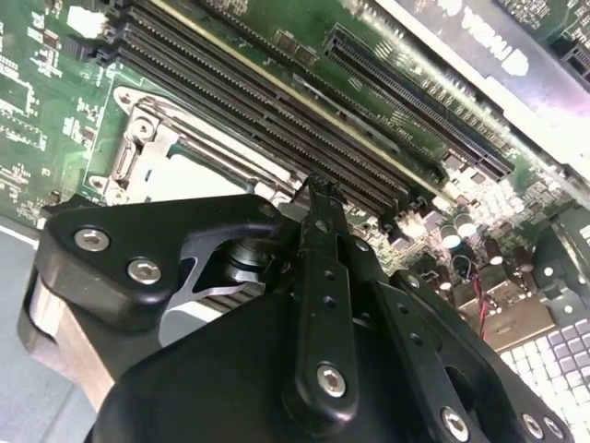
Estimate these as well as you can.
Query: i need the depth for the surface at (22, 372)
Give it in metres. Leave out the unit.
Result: 0.176
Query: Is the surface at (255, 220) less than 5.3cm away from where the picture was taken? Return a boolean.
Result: False
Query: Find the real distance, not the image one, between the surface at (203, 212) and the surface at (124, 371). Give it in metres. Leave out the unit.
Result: 0.044
